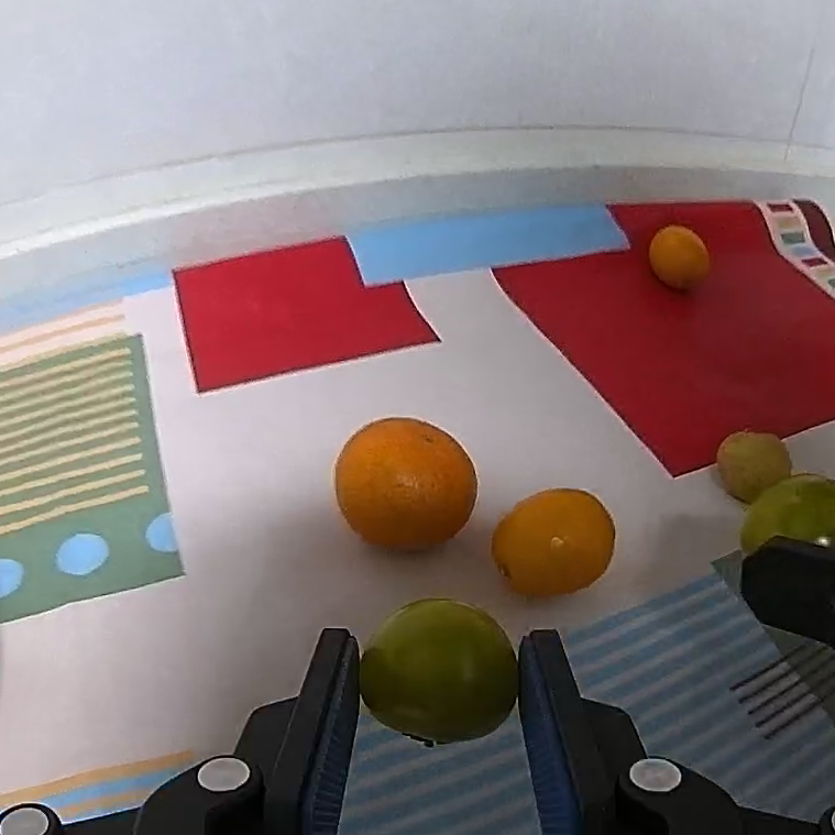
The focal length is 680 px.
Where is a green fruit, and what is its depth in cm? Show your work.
Pixel: (436, 670)
Edge pixels: (438, 599), (438, 742)
Size in pixels = 742 - 599 = 143 px
Actual size ≈ 2.6 cm
Distance from the camera = focal length * actual size / size in pixels = 680 * 2.6 / 143 = 12.4 cm
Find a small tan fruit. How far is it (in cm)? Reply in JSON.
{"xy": [754, 461], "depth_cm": 21.9}
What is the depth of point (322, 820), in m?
0.079
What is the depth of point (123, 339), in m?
0.267
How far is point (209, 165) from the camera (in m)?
0.287
